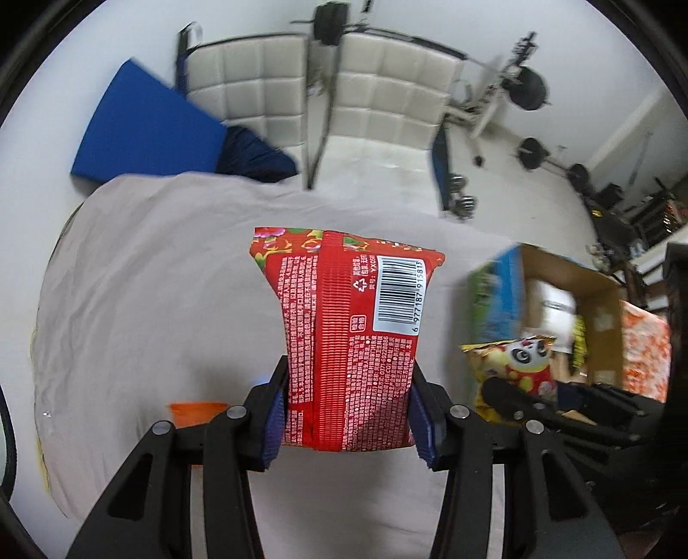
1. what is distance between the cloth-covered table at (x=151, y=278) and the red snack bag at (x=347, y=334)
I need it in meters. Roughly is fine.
My estimate is 0.36 m.
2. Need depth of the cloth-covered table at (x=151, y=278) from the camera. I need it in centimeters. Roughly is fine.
31 cm or so.
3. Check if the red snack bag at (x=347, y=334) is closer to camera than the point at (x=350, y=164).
yep
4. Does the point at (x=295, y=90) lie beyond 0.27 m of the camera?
yep
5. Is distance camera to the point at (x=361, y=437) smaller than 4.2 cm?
nope
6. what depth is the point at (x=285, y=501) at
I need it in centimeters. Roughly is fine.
25 cm, roughly.
